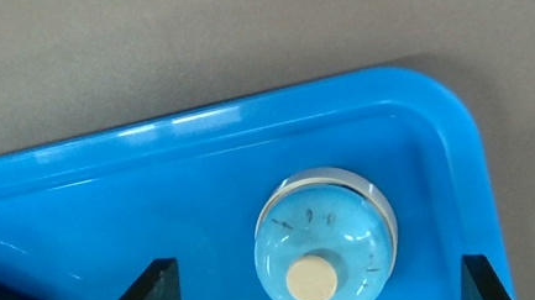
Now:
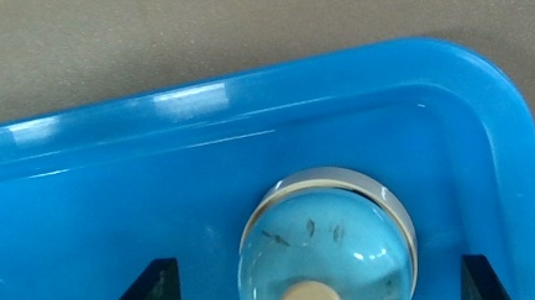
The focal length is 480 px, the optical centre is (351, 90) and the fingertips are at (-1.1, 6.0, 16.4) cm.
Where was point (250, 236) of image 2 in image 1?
[263, 223]
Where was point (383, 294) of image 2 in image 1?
[367, 265]
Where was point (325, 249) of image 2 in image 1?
[320, 231]
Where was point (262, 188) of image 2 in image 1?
[271, 185]
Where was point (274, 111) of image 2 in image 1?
[277, 126]
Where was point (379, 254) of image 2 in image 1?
[364, 236]
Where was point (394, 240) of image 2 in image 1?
[376, 223]
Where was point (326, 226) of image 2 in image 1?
[321, 214]
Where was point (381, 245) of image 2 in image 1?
[365, 227]
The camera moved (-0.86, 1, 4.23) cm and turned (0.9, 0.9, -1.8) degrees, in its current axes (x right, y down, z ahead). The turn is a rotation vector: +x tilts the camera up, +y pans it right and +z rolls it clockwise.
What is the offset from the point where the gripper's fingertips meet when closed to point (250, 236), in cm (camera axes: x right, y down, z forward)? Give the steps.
Match in image 1: (263, 223)
Lens distortion: small
Corrected for the turn = (263, 223) rotated by (-0.9, -0.9, 1.8) degrees = (250, 229)
Parallax in y = 229 − 236 = -7 px, too small to triangulate
Depth by eye ≈ 15.7 cm
Right of the camera = (x − centre x) × depth ÷ focal length = (250 − 351) × 15.7 ÷ 480 = -3.3 cm
Down from the camera = (y − centre y) × depth ÷ focal length = (236 − 90) × 15.7 ÷ 480 = 4.8 cm
From the fingertips = (right, down, depth) − fingertips = (-3.3, 4.8, 15.7) − (-1.1, 6.0, 16.4) = (-2.2, -1.2, -0.7) cm
Between the fingers? maybe
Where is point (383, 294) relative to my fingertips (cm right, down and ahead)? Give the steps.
Match in image 1: (367, 265)
Lens distortion: small
Corrected for the turn = (367, 265) rotated by (-0.9, -0.9, 1.8) degrees = (354, 274)
Parallax in x = 354 − 383 = -29 px
Pixels from centre = 354 − 351 = 3 px
Depth = (focal length × move right − pixels from centre × move ahead) ÷ parallax = (480 × (-0.86) − 3 × 4.23) ÷ (-29) = (-412.8 − 12.69) ÷ (-29) = -425.49 ÷ (-29) = 14.7 cm
Right of the camera = (x − centre x) × depth ÷ focal length = (383 − 351) × 14.7 ÷ 480 = 1.0 cm
Down from the camera = (y − centre y) × depth ÷ focal length = (294 − 90) × 14.7 ÷ 480 = 6.2 cm
From the fingertips = (right, down, depth) − fingertips = (1.0, 6.2, 14.7) − (-1.1, 6.0, 16.4) = (2.1, 0.2, -1.7) cm
Between the fingers? maybe
